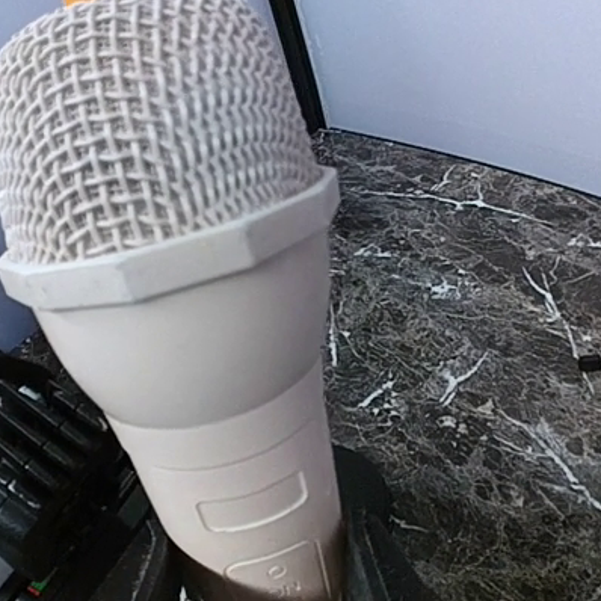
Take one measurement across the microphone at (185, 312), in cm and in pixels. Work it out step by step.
Actual span ≈ 3.9 cm
Opposite edges: (37, 315), (326, 310)
Apparent span = sqrt((326 - 37)^2 + (315 - 310)^2) = 289 px
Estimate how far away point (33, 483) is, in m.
0.09
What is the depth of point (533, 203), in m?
0.58
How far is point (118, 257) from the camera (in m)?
0.06
